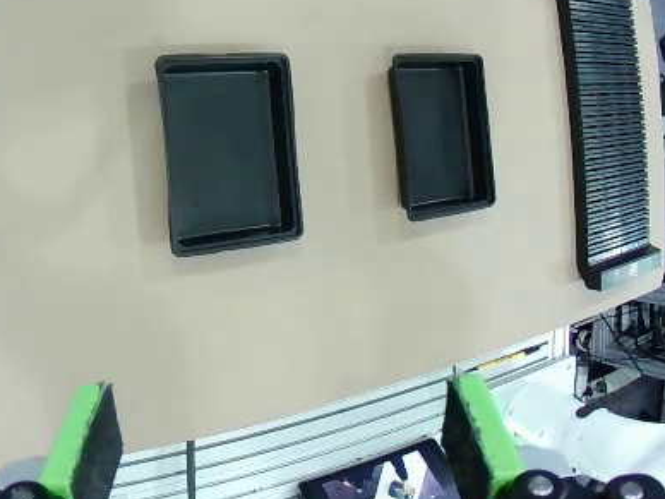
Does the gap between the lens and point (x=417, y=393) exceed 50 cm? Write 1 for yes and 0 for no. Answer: 1
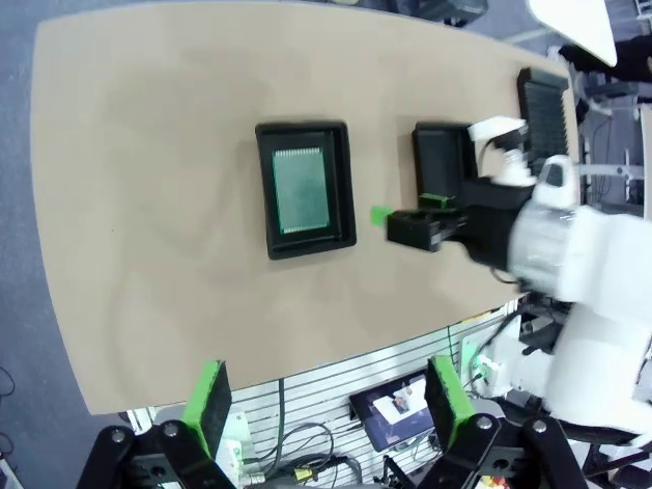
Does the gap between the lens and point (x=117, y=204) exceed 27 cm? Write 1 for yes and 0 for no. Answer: 1
